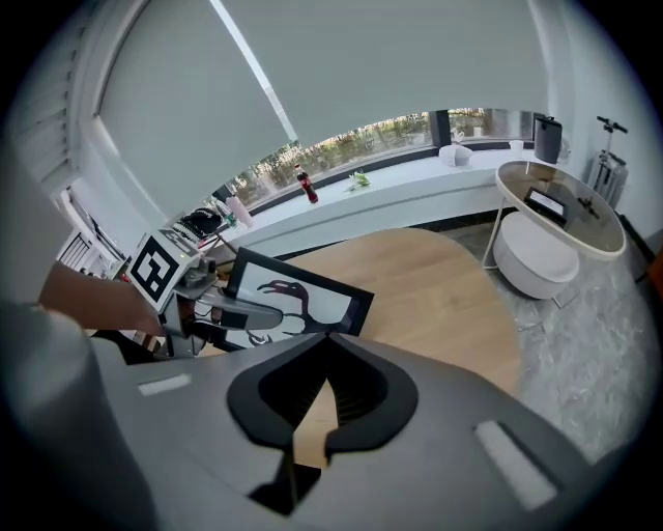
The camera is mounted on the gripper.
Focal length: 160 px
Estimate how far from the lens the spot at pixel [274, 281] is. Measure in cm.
19.8 centimeters

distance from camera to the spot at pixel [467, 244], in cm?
76.7 centimeters

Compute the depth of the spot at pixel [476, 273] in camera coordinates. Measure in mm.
243 millimeters

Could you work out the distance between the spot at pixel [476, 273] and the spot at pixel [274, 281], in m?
0.359 meters

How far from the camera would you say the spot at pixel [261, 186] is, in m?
1.209 meters

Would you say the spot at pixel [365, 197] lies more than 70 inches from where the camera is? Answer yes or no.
No

